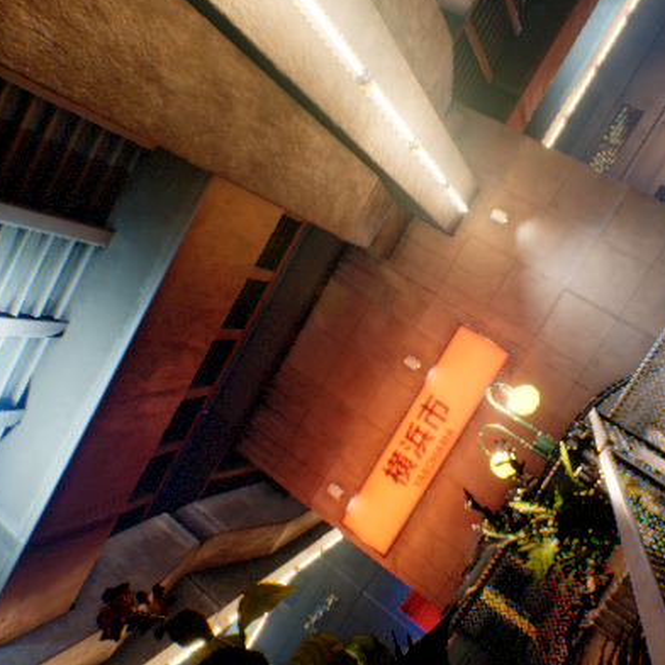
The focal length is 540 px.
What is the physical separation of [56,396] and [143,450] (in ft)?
6.89

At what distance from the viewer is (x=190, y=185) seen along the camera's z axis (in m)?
9.00

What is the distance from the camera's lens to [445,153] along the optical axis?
1144cm

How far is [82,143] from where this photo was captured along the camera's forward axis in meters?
8.73

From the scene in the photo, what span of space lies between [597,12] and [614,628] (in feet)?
82.9

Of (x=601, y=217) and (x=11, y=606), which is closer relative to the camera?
(x=11, y=606)

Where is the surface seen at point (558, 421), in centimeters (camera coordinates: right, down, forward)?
(593, 233, 1343)

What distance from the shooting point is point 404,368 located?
50.2 feet

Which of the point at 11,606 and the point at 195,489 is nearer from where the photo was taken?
the point at 11,606

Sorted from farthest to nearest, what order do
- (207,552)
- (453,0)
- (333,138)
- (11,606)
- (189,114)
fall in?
(207,552) → (453,0) → (11,606) → (333,138) → (189,114)

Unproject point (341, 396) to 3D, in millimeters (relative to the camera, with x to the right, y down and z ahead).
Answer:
(363, 1883, 16089)

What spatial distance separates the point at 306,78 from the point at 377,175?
13.6 feet

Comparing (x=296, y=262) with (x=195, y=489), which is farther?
(x=195, y=489)

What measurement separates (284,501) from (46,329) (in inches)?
505

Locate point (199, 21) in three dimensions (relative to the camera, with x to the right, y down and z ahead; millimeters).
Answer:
(-1374, -3330, 6134)

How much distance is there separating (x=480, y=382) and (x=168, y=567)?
9.46m

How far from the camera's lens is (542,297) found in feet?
45.1

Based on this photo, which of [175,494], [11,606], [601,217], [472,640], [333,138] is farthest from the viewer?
[175,494]

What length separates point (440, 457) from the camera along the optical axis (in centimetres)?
1455

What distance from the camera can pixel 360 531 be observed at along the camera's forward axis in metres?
15.4

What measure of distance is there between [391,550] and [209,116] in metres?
12.5

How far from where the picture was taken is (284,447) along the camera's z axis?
1682 centimetres

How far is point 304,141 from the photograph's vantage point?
8608mm
